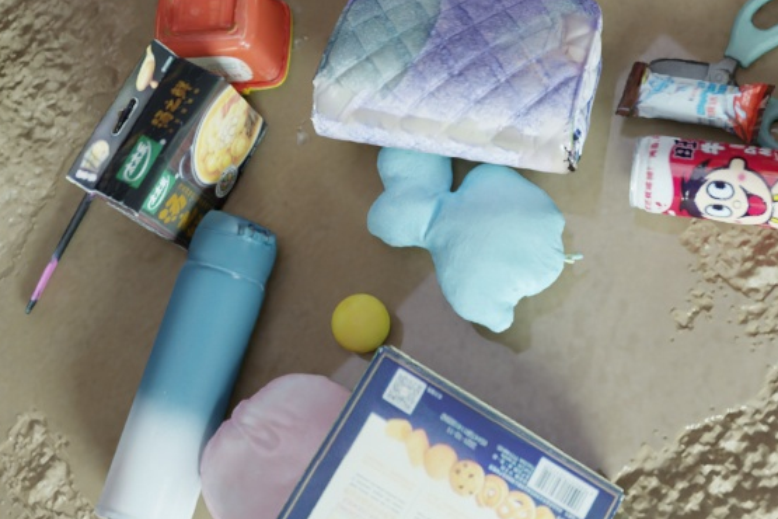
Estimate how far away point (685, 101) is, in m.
0.883
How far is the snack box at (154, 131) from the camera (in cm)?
91.7
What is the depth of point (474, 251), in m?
0.872
